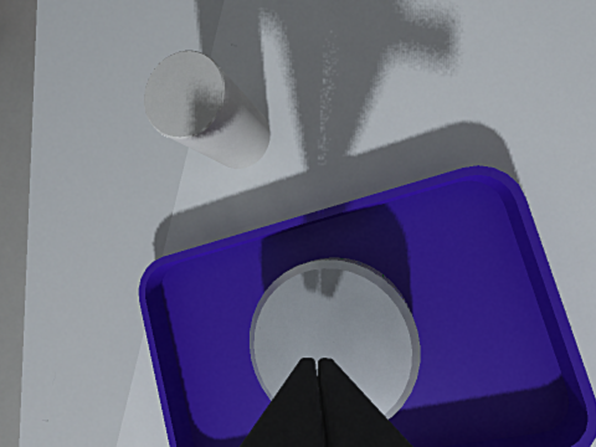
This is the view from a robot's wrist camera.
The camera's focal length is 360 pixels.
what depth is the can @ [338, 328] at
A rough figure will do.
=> Approximately 17 cm.
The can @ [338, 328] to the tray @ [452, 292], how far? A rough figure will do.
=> Approximately 7 cm.
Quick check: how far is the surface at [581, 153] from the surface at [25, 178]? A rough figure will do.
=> Approximately 165 cm.
